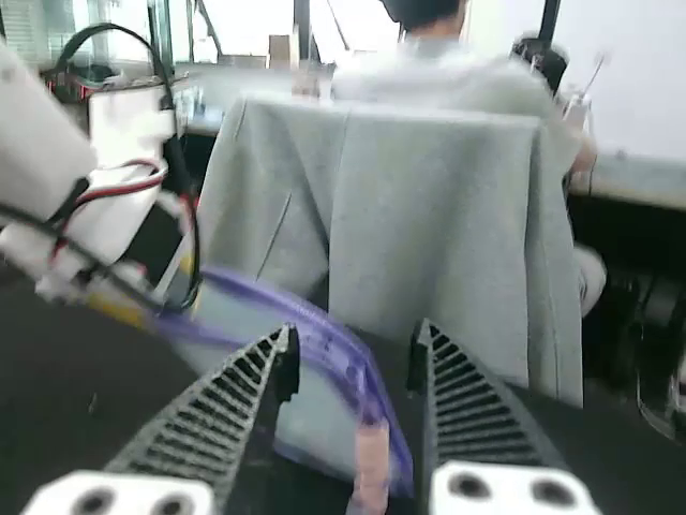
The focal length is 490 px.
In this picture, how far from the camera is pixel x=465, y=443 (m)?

The depth is 0.085 metres.

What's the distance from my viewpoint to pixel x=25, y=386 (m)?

About 0.444 metres.

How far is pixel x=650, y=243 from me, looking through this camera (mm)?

About 1185 millimetres.

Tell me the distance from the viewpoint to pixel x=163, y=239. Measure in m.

Close to 0.214 metres.

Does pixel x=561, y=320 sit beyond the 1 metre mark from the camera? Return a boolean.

False

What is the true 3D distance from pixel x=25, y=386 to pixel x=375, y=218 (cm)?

About 40.1 centimetres, straight-line.

